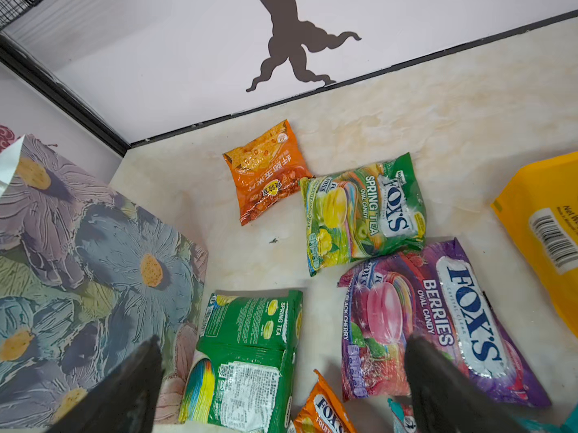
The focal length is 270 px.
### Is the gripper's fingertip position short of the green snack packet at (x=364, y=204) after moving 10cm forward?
yes

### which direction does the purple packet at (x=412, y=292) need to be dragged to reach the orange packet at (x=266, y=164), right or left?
left

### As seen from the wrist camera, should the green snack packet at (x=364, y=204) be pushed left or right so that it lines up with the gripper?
left

